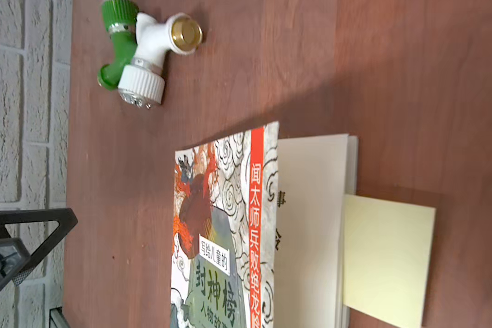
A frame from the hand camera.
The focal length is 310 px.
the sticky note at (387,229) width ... 3.9 centimetres
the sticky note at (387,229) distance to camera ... 14.2 centimetres
